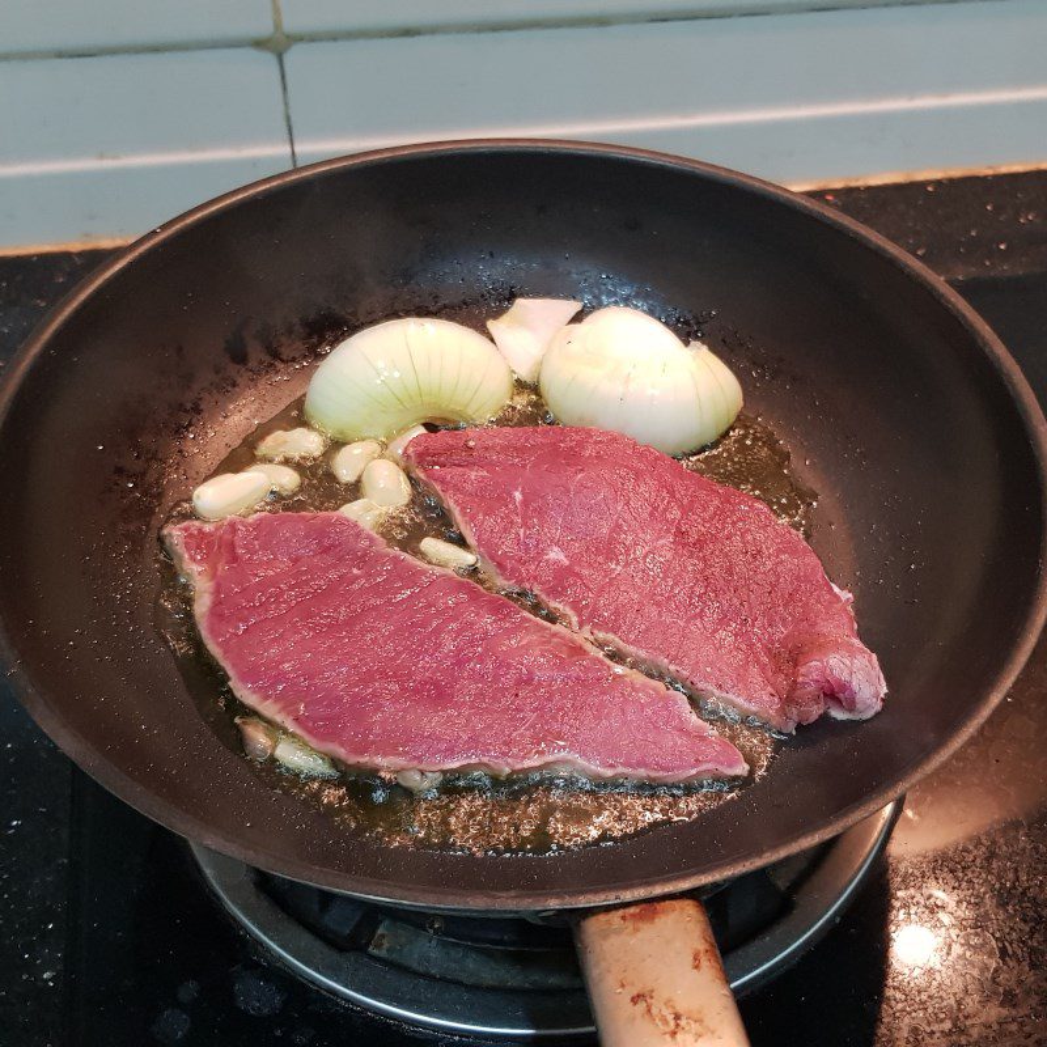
What is the depth value of the raw beef steak at pixel (420, 662) in centimetres? A rough figure will do.
43 cm.
Depth to the stove burner at pixel (522, 946), please. Measure in centimetres. A rough figure will do.
39 cm.
Please tell me the depth of the spot at (329, 729) as seen from the camera. Measure in centimetres. A rough figure will do.
41 cm.
Of the small onion piece at pixel (407, 380) and the spot at (952, 198), which lies nearer to the camera?
The small onion piece at pixel (407, 380).
How far away does the garlic clove at pixel (229, 495) sit from the point where this was shot in centimetres? A rough figure will do.
46 cm.
Find the distance between the spot at (764, 465) and the camera. Measure in centimetres. A rough figure will do.
49 cm.
What's the distance from my viewpoint to the spot at (255, 762) in centimetres? A rough figure will do.
42 cm.
In the actual world, the garlic clove at pixel (229, 495) is how far from the small onion piece at pixel (407, 380) in centimetres? A rough figure will do.
6 cm.
